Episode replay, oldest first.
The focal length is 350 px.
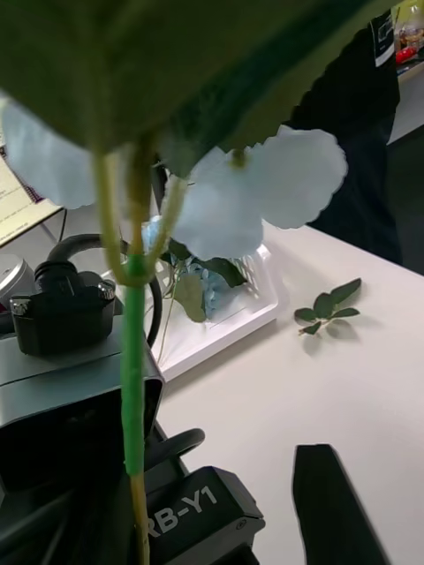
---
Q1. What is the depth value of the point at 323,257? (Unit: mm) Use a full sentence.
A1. The distance from the camera to the point at 323,257 comes out to 648 mm.

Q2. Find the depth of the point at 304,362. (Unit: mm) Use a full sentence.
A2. The point at 304,362 sits 478 mm from the camera.

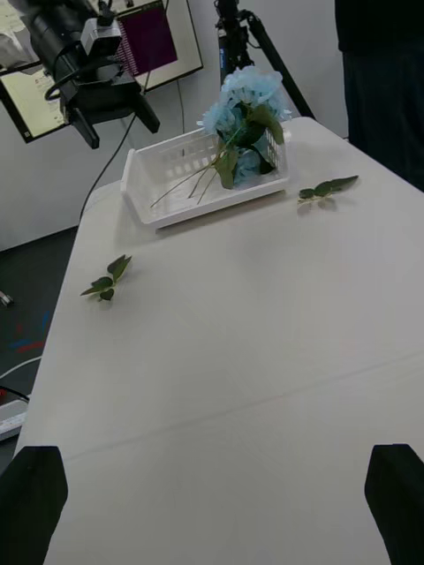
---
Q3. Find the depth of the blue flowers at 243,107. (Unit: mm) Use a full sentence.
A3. By my estimate, the blue flowers at 243,107 are 765 mm from the camera.

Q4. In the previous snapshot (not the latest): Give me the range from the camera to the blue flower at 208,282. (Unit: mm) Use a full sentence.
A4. The depth of the blue flower at 208,282 is 616 mm.

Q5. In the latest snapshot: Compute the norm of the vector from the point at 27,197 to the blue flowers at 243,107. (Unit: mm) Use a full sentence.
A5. The direct distance between the point at 27,197 and the blue flowers at 243,107 works out to 2245 mm.

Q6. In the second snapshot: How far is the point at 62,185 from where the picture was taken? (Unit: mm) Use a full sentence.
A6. The point at 62,185 appears at a camera distance of 2484 mm.

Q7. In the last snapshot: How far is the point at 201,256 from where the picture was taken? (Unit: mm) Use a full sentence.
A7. From where the picture was taken, the point at 201,256 is about 670 mm away.

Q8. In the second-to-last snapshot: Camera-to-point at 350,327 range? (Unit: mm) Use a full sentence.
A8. From where the picture was taken, the point at 350,327 is about 493 mm away.

